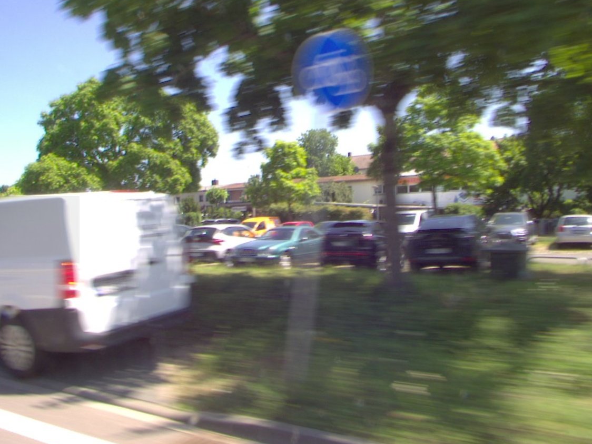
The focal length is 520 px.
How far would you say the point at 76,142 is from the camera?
42.8 meters

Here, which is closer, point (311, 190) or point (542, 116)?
point (542, 116)

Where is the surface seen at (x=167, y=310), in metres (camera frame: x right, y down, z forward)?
(-1.51, 1.00, 5.99)

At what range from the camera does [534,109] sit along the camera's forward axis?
12.2 meters

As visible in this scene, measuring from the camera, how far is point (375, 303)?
21.1 ft

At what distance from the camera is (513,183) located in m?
42.4

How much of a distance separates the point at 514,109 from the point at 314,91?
36.4 ft

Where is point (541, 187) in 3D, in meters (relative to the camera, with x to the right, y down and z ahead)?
(19.78, -2.63, 42.91)

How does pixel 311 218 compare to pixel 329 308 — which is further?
pixel 311 218

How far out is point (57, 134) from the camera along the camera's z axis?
41.3 m

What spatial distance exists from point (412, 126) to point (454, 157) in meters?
3.32

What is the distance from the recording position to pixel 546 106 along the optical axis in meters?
11.3

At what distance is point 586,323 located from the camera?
5170 millimetres

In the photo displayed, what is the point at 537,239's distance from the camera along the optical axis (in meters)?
27.9

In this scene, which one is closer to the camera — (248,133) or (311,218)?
(248,133)

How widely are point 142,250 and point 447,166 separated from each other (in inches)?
993

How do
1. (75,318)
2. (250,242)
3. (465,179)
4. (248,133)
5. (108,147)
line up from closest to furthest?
(75,318) < (248,133) < (250,242) < (465,179) < (108,147)

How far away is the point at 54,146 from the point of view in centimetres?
4247

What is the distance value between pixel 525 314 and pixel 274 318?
9.13 feet

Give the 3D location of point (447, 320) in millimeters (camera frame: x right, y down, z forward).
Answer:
(1524, 959, 5296)

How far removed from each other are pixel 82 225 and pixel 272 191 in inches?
1192

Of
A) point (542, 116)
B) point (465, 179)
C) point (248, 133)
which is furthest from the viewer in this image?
point (465, 179)

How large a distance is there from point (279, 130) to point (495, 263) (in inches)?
210
